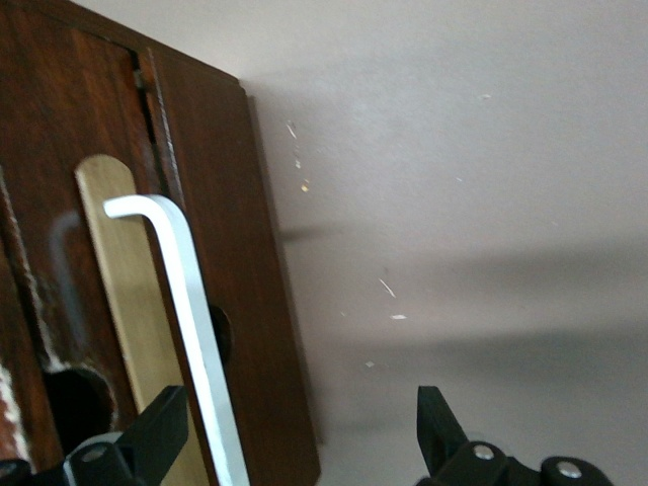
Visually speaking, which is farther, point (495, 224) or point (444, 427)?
point (495, 224)

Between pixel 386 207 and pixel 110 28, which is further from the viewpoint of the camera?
pixel 386 207

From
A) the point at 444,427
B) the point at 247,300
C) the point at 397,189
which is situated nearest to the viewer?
the point at 444,427

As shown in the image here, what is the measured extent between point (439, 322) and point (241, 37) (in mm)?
265

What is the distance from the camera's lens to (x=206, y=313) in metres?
0.176

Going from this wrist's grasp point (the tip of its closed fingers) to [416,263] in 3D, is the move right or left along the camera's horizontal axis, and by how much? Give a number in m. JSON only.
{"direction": "right", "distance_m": 0.076}

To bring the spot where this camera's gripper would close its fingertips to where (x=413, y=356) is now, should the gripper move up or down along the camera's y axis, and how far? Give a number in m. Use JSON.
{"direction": "down", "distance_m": 0.022}

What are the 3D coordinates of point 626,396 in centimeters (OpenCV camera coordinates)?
(20.1, 10.0, 26.2)

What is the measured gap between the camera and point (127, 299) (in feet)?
0.569

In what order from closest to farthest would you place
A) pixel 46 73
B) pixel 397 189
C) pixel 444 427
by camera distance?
1. pixel 444 427
2. pixel 46 73
3. pixel 397 189

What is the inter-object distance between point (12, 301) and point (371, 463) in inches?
11.60

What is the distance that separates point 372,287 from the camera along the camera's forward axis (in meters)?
0.303

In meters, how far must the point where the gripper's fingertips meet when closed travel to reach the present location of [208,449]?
0.070

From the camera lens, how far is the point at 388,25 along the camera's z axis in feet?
0.876

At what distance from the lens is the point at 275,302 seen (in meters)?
0.296

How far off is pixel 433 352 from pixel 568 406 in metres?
0.098

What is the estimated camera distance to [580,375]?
0.880ft

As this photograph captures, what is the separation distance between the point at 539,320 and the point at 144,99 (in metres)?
0.284

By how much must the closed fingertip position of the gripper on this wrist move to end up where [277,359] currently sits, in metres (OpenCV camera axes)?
(-0.026, 0.020, 0.122)

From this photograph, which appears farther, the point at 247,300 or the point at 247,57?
the point at 247,57

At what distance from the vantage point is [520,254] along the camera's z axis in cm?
26.7

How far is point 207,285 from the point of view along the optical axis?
0.723 feet

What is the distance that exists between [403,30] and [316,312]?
21.7cm

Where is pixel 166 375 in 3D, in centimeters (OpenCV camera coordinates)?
(-7.7, 6.1, 18.7)

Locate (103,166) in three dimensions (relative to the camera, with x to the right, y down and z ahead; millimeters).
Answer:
(-100, -36, 174)

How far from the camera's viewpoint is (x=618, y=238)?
9.73 inches

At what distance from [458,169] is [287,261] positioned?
149 mm
